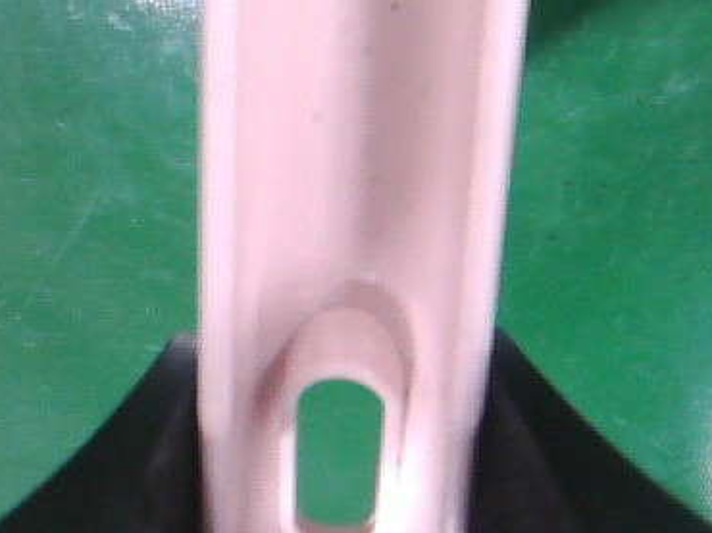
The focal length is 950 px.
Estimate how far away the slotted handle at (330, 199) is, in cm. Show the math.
Real size ≈ 3.3 cm
Edges: (202, 199), (505, 200)
Size in pixels = sqrt((505 - 202)^2 + (200 - 199)^2) = 303 px
Distance = focal length * real size / size in pixels = 950 * 3.3 / 303 = 10.3 cm
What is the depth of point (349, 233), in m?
0.11
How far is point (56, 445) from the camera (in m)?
0.26
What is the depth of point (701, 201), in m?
0.19
